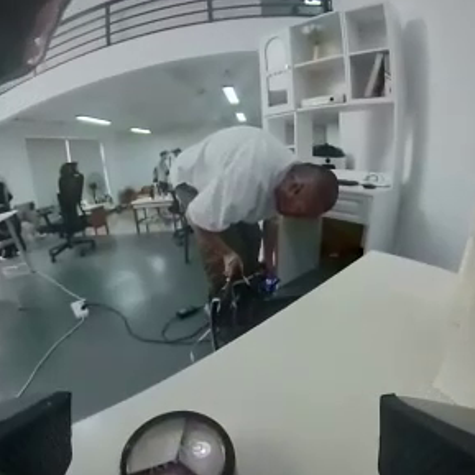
Q1. What depth does the camera see the round compact at? In cm, please.
A1. That's 9.6 cm.

Q2. Do you know how wide the white shirt seen at (235, 168) is? In cm, please.
A2. Best guess: 44.4 cm.

Q3. Please determine how far apart the white shirt seen at (235, 168) and the round compact seen at (176, 462) are. In cm, please.
A3. Best guess: 95.1 cm.

